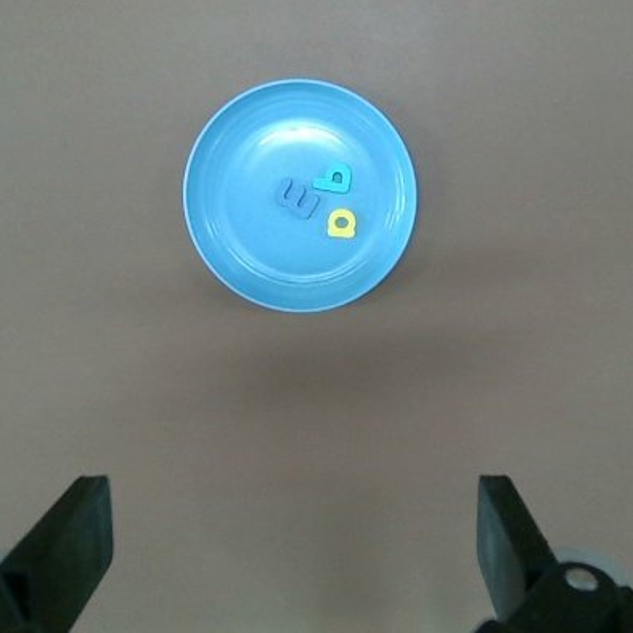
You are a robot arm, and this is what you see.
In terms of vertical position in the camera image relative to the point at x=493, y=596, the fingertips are further up.
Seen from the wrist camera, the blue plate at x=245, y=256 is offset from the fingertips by 3 in left.
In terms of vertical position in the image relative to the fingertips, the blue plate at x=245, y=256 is further up.
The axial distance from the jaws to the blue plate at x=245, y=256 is 15 in.
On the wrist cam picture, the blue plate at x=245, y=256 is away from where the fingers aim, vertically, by 1 in up.
